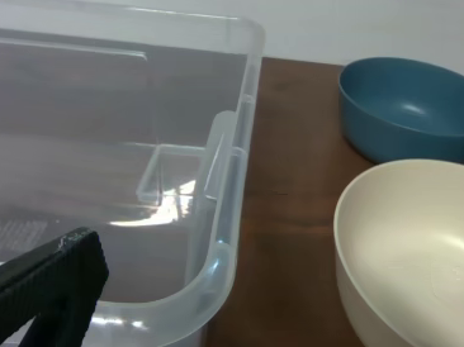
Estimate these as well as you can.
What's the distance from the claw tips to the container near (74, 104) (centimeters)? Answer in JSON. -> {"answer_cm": 35.2}
